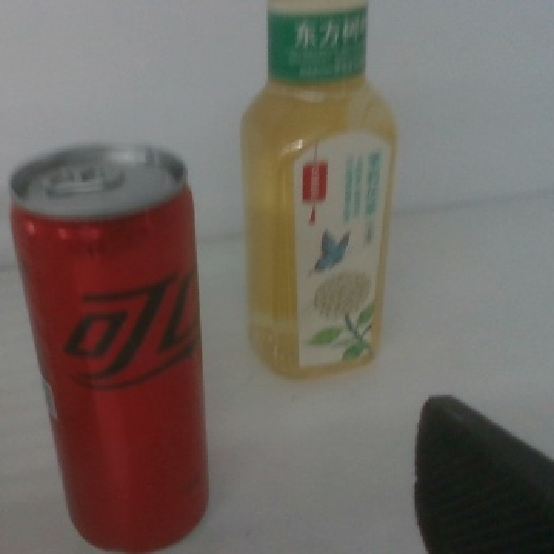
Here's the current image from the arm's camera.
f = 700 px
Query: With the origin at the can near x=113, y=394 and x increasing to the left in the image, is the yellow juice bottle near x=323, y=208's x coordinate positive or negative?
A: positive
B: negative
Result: B
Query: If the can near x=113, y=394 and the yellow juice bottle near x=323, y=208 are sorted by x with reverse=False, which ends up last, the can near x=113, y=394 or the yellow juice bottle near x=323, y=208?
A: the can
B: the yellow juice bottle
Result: B
